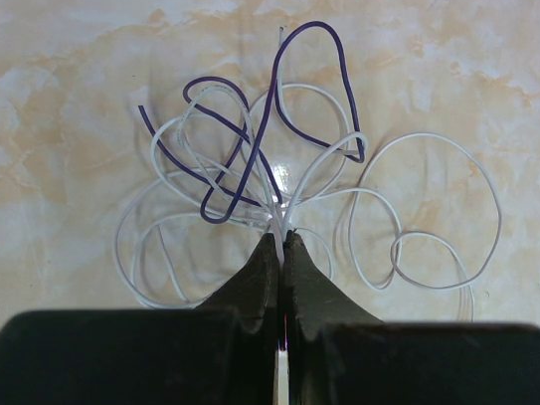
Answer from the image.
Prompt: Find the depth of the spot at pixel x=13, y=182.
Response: 0.148m

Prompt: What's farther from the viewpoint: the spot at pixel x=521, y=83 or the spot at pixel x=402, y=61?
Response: the spot at pixel x=521, y=83

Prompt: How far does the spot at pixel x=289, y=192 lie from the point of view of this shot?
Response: 0.189m

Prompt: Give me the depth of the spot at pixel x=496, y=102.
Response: 0.234m

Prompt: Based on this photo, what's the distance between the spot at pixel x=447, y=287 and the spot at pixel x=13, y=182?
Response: 0.226m

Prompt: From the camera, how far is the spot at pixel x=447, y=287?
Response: 0.229m

